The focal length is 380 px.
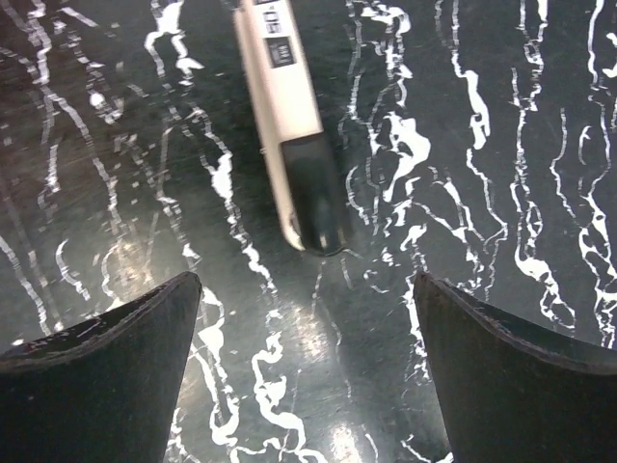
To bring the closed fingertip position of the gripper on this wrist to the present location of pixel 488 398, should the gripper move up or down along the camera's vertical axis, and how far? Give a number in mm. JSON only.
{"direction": "down", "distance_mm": 19}

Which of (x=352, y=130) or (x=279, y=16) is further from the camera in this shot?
(x=352, y=130)

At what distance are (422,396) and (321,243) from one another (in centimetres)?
17.2

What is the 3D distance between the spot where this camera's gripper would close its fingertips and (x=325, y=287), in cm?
11.8

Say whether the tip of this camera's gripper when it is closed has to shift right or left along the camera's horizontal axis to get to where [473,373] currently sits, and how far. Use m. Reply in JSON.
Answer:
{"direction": "right", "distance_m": 0.043}

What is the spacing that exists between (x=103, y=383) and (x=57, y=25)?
22.2cm

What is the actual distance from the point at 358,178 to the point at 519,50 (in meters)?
0.141

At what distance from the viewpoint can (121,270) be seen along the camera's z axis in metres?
0.242

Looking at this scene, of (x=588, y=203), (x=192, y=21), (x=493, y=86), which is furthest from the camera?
(x=588, y=203)

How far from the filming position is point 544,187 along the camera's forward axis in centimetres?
27.7

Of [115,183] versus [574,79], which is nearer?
[115,183]

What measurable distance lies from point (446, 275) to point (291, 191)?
5.74 inches

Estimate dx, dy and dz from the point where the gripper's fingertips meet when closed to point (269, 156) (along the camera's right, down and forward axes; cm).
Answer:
(-2.5, -6.8, 8.5)

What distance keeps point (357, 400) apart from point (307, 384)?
0.140 feet

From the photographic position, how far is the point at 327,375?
0.279 metres

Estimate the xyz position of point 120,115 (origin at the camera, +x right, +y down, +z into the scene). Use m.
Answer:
(-0.115, -0.072, 0.224)

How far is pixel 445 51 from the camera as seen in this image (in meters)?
0.247

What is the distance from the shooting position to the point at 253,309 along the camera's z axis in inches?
10.24

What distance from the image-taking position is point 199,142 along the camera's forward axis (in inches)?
9.21

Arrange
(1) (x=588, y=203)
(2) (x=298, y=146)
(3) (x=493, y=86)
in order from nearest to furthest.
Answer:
(2) (x=298, y=146), (3) (x=493, y=86), (1) (x=588, y=203)

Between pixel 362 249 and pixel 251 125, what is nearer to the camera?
pixel 251 125

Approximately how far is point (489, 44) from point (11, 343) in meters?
0.369

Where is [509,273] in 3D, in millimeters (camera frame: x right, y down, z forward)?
(150, 29, 286)

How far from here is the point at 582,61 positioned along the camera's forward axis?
0.263 m

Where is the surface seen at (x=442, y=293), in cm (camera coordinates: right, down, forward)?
(4.1, 1.8, 11.8)

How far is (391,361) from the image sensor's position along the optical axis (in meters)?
0.285

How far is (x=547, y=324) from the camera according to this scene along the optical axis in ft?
0.987
